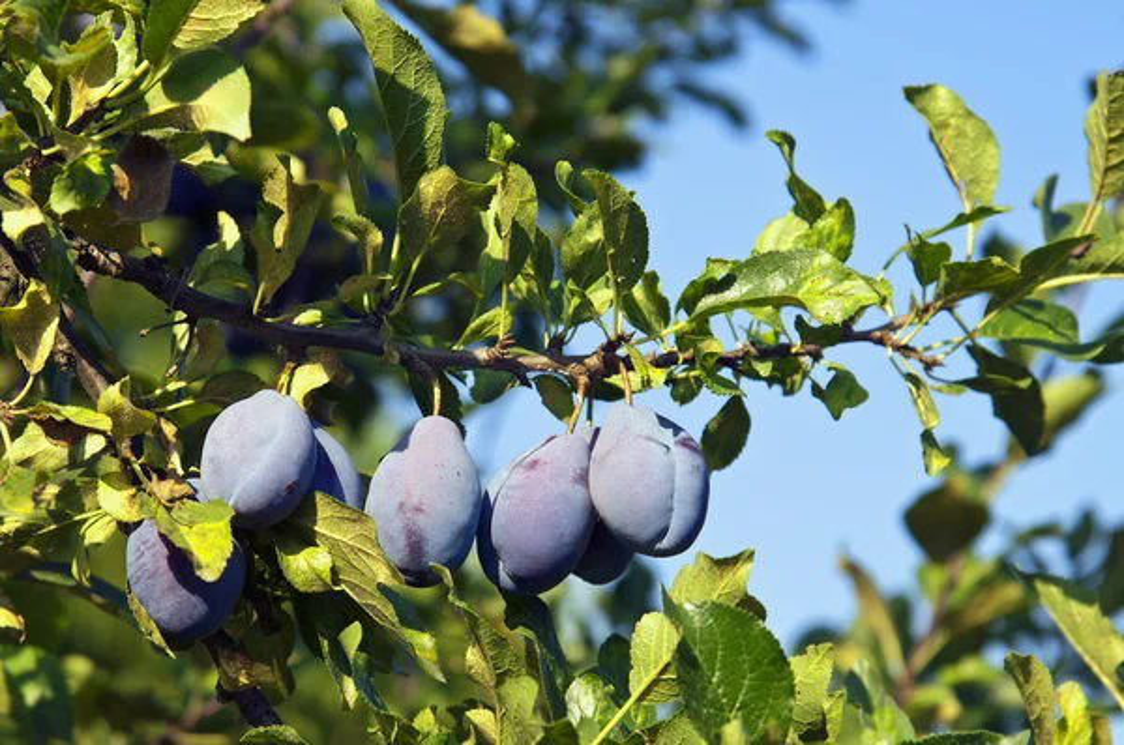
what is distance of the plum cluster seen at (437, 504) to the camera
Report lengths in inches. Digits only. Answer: 24.3
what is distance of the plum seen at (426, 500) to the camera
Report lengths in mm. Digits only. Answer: 617
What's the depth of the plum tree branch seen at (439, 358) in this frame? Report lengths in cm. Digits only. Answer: 66.9
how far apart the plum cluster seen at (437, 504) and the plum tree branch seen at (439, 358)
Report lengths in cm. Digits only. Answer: 6.5
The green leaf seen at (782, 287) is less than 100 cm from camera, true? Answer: Yes.
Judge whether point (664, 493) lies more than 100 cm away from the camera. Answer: No.
